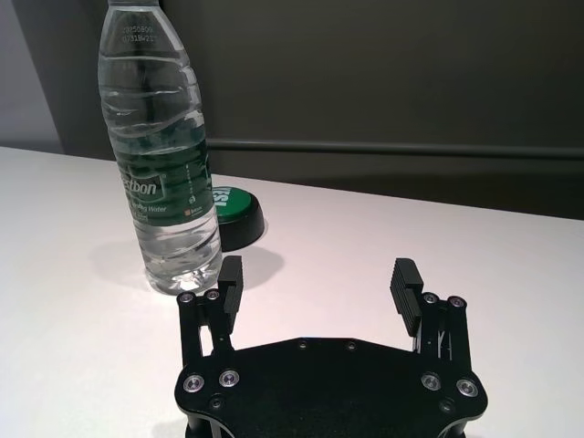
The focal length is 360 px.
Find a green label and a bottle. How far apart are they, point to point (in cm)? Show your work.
Green label: pixel (167, 186), depth ~ 23.3 cm
Bottle: pixel (149, 88), depth ~ 20.6 cm
Difference across the image ~ 5.3 cm
Depth difference = 23.3 - 20.6 = 2.7 cm
Total distance = sqrt(difference across the image**2 + depth difference**2) = sqrt(5.3**2 + 2.7**2) = 5.9 cm
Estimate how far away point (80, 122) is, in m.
0.62
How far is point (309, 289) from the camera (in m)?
0.29
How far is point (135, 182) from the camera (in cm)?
23.2
